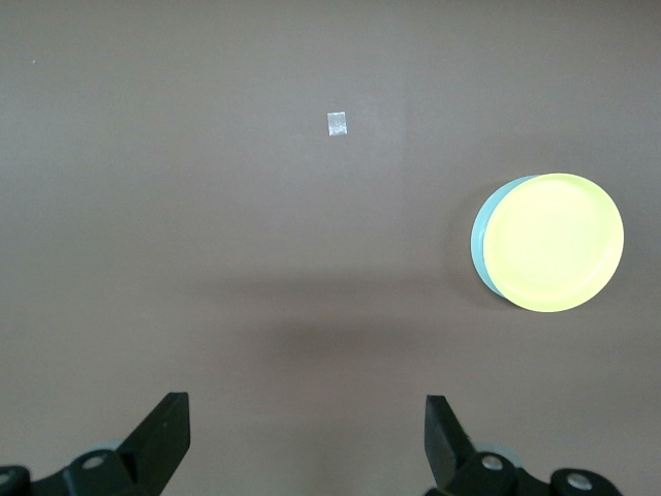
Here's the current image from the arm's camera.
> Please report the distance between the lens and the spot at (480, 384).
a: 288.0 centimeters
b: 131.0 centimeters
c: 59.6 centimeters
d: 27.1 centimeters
c
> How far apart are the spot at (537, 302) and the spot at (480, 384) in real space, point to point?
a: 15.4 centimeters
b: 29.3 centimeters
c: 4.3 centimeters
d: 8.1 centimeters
a
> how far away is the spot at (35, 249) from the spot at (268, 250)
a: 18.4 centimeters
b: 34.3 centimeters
b
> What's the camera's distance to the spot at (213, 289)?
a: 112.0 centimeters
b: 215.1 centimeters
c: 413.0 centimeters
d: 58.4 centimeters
d
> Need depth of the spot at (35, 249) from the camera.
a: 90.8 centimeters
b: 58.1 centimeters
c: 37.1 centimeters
b
